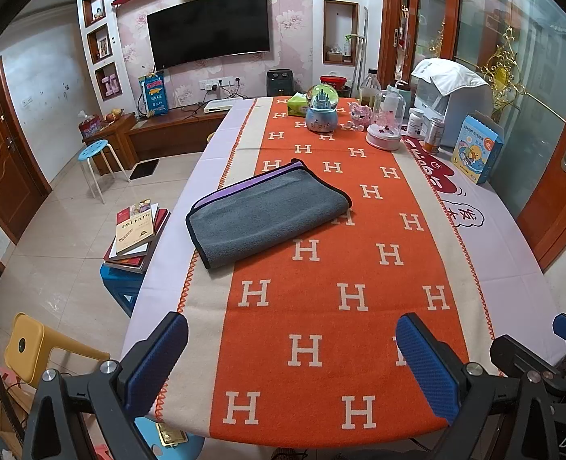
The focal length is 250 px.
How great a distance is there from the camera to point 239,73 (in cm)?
197.6

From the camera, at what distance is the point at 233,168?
61.2 cm

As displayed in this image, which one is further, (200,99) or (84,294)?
(200,99)

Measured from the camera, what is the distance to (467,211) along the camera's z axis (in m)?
0.487

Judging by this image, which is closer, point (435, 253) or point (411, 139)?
point (435, 253)

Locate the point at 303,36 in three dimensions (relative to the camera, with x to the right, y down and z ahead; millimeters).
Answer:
(168, -1706, 1692)

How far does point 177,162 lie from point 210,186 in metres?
1.836

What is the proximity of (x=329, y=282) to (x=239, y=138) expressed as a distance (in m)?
0.545

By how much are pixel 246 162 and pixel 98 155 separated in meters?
2.326

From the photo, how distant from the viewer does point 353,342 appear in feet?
1.021

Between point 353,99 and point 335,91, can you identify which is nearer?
point 335,91

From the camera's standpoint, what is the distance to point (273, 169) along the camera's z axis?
582 mm

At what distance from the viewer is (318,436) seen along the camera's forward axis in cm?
22.6

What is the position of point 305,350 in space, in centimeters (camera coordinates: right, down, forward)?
(3.1, 16.2, 31.0)

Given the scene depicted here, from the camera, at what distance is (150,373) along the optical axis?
6.8cm

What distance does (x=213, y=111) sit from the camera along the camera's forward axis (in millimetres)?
1928

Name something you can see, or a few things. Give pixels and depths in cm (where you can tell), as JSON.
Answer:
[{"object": "table", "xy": [505, 254]}, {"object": "grey towel", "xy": [267, 215], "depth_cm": 47.4}, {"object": "orange h-patterned runner", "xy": [331, 293], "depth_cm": 36.8}, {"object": "yellow stool", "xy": [28, 347]}, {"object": "pink dome ornament", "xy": [386, 126], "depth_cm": 63.9}, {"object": "blue carton", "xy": [477, 148], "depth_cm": 52.3}]

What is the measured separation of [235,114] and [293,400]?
36.37 inches
